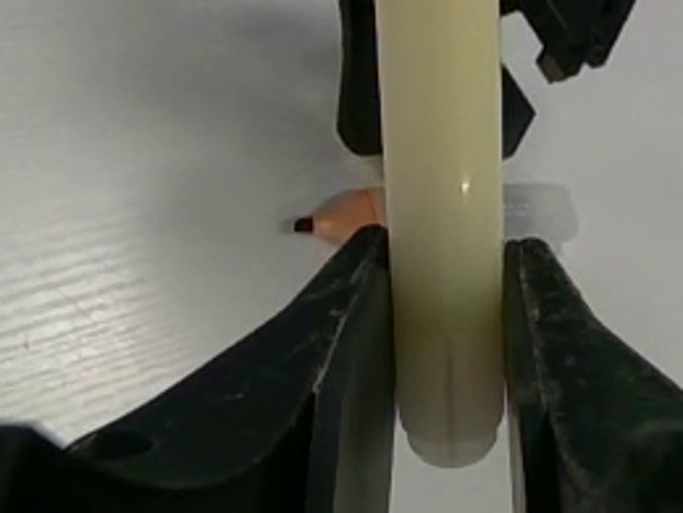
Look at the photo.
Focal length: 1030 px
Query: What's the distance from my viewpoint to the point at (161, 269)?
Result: I'd say 315 millimetres.
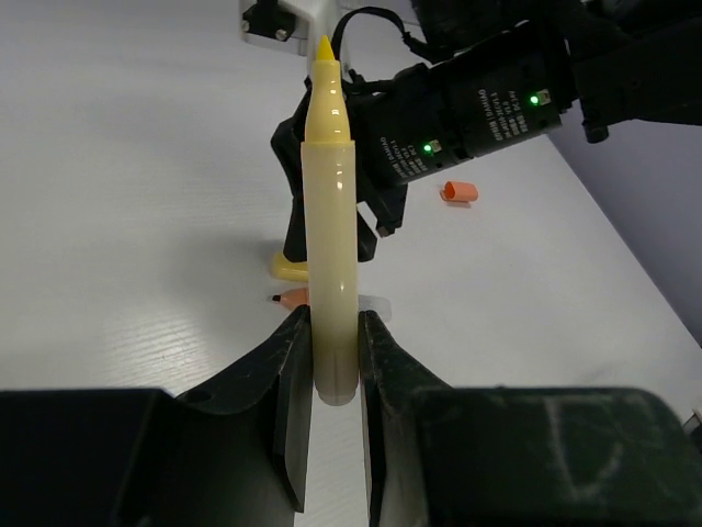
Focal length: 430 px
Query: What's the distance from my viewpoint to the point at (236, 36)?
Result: I'd say 486 millimetres.
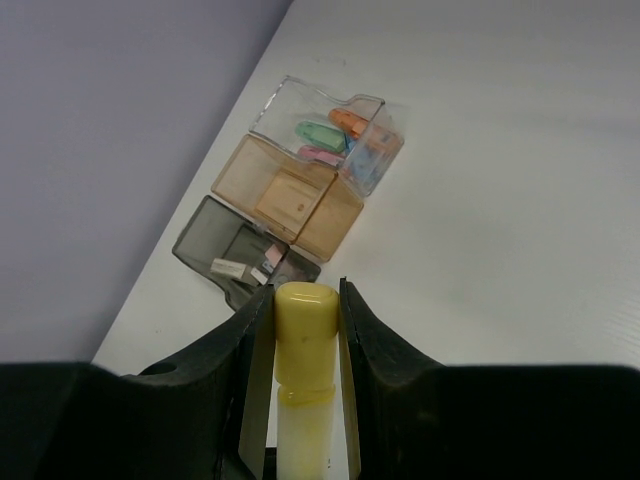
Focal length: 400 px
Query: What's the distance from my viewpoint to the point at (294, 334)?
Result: I'd say 140 millimetres.
